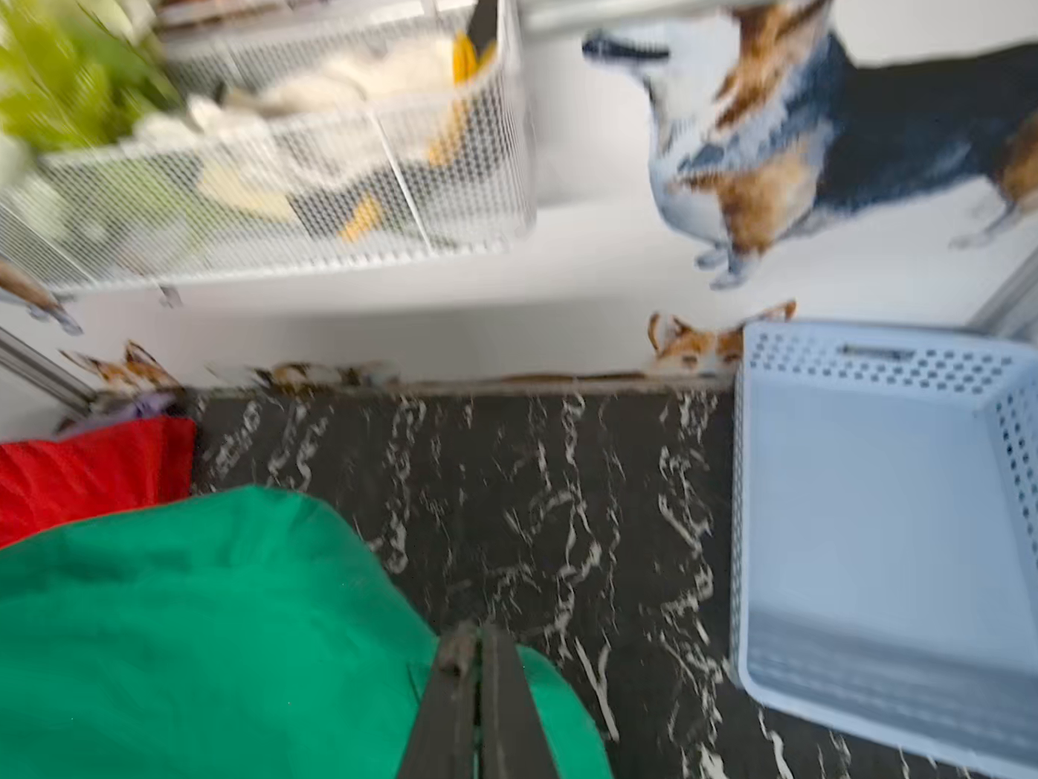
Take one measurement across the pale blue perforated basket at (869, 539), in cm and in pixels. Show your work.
Actual size ≈ 35.5 cm
Edges: (958, 764), (972, 333)
Apparent size = √((972 − 958)² + (764 − 333)²) = 431 px
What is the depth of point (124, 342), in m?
0.692
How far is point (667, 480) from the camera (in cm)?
55.1
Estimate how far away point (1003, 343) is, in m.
0.478
